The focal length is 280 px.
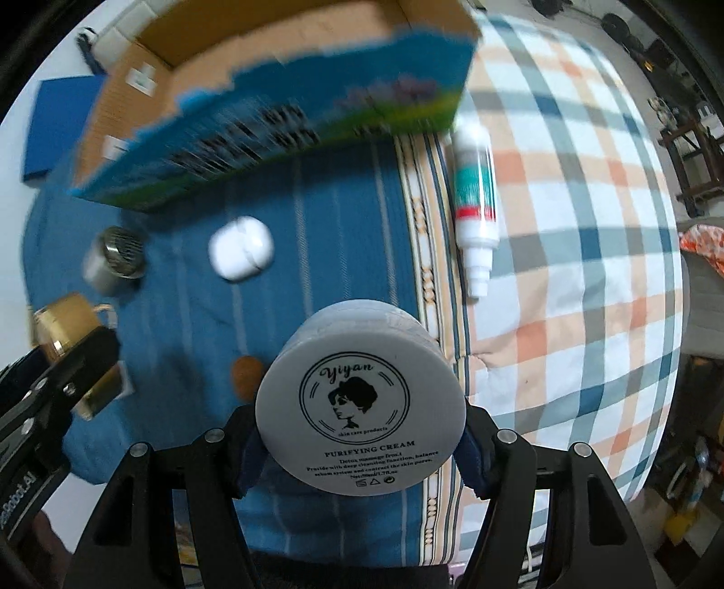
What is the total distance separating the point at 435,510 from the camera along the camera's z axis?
195 millimetres

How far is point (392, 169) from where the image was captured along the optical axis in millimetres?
190

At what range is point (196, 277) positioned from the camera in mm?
214

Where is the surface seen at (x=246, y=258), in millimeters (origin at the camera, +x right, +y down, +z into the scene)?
(-86, -37, 198)

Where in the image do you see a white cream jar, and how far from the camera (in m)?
(361, 403), 0.081 m

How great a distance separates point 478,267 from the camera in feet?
0.576

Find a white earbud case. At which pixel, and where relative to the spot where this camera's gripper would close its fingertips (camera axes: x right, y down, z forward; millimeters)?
(241, 253), offset (-91, -77, 68)

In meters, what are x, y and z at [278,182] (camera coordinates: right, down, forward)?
(-0.065, -0.099, 0.201)

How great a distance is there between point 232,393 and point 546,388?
0.262m

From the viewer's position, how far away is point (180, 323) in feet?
0.717

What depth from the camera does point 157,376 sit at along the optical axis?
226 millimetres

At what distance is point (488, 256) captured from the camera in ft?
0.568

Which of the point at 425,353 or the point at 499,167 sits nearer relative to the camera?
the point at 425,353

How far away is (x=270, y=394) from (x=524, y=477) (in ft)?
0.258

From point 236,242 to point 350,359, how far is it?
16.2 centimetres

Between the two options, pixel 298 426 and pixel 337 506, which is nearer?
pixel 298 426

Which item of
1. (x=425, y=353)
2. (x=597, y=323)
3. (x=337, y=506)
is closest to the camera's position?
(x=425, y=353)

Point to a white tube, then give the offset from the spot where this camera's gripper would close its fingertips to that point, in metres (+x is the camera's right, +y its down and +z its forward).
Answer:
(475,199), offset (0.075, -0.107, 0.034)

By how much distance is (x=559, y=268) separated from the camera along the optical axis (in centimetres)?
17.7
